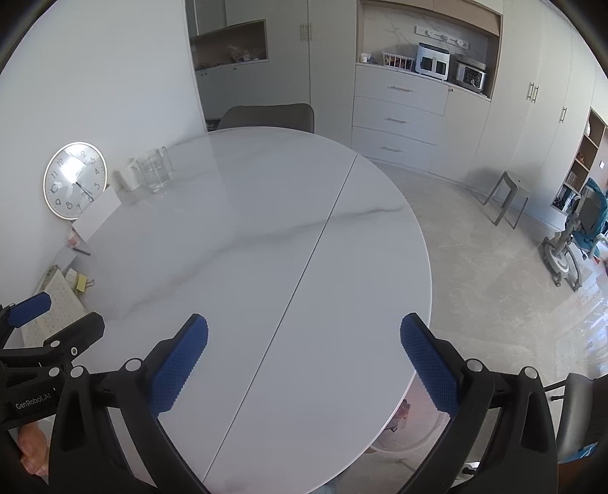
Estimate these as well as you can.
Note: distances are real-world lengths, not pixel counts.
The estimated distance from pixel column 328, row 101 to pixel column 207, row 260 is 77.3 inches.
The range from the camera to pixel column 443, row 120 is 59.5 inches.
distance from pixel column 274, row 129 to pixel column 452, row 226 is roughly 58.3 inches
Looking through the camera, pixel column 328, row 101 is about 71.0 inches away.
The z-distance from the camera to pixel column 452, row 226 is 61.1 inches.
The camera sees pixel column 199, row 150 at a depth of 31.5 inches.
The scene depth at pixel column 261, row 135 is 33.0 inches.
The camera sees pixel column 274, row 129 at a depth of 34.6 inches.
